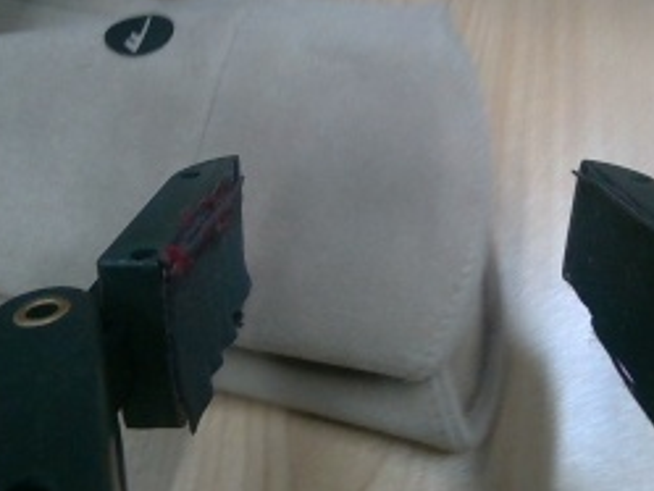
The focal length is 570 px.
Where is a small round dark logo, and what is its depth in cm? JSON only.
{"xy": [140, 35], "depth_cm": 14.0}
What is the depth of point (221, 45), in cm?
13.7
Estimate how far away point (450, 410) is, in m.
0.102
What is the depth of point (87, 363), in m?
0.054
